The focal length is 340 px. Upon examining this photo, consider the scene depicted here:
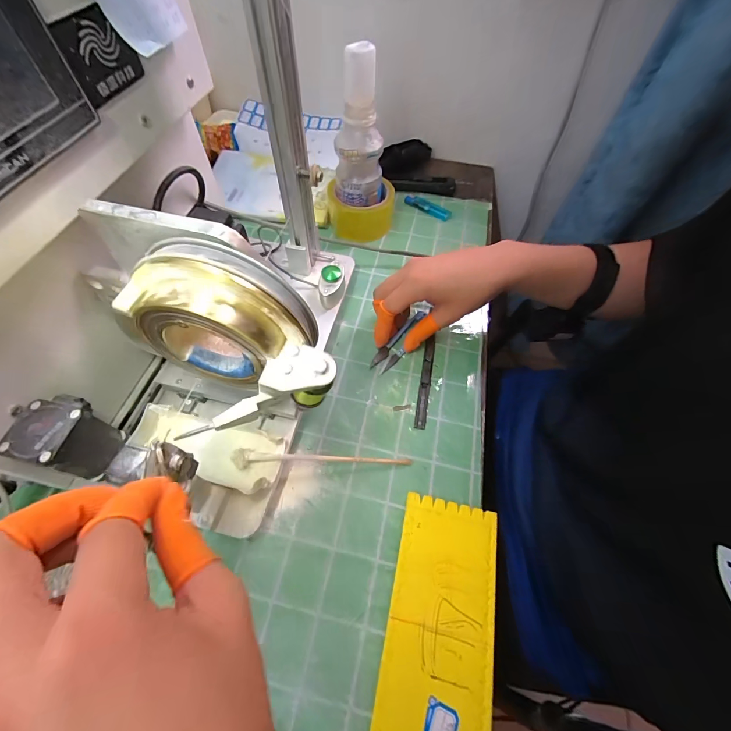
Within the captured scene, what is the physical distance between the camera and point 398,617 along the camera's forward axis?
0.862ft

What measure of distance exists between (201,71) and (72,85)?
0.134m

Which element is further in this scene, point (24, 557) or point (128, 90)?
point (128, 90)

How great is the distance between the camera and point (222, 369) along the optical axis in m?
0.245

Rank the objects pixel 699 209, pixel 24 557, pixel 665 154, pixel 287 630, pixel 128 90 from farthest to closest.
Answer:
pixel 699 209, pixel 665 154, pixel 287 630, pixel 128 90, pixel 24 557

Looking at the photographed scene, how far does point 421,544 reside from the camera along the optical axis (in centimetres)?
29.0

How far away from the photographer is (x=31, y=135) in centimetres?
18.1

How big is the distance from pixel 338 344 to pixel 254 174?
35.2 cm

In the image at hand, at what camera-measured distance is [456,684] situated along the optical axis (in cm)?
24.3

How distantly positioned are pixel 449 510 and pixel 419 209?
0.451 m

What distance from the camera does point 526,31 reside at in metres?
0.477

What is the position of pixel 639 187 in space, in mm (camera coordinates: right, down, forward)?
(384, -249, 471)

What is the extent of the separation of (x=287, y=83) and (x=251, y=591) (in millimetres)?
419

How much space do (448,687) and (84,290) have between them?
404mm

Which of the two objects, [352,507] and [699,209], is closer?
[352,507]

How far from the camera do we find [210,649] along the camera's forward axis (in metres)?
0.129

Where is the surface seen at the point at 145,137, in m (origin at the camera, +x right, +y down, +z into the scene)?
(-0.168, -0.174, 0.257)

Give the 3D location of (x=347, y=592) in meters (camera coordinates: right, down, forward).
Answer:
(-0.015, 0.190, 0.282)

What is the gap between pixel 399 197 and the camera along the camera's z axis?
0.557m

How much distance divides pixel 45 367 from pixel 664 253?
0.571 m

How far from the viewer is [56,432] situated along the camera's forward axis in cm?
23.0

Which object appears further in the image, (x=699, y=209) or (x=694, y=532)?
(x=699, y=209)

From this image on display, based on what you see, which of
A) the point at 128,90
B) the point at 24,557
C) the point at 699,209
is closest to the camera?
the point at 24,557
